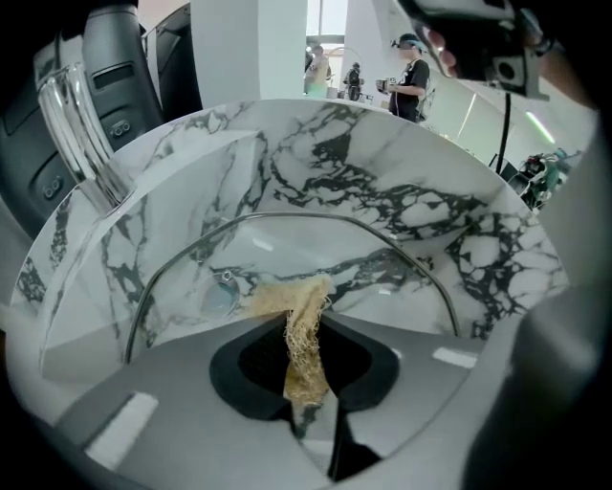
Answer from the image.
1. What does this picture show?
A gripper holds a tan, stringy piece of material over a marble-patterned basin, with people in the background.
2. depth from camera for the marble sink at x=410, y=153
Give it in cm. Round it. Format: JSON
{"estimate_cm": 12}
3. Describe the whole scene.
A grey and black gripper holds a tan, fibrous piece of material over a white basin with dark marble-like veining. A shiny chrome faucet stands at the left, and a thin dark cord or tube curves across the basin. In the bright room behind, people are standing, one of them in dark clothes and a cap.
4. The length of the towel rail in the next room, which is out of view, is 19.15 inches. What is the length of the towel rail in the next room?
19.15 inches
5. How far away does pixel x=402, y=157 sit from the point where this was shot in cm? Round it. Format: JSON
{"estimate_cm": 13}
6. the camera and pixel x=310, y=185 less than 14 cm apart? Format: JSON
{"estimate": false}
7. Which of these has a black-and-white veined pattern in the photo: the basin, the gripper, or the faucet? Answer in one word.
Basin
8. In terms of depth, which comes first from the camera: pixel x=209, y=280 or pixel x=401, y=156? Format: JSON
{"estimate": "pixel x=401, y=156"}
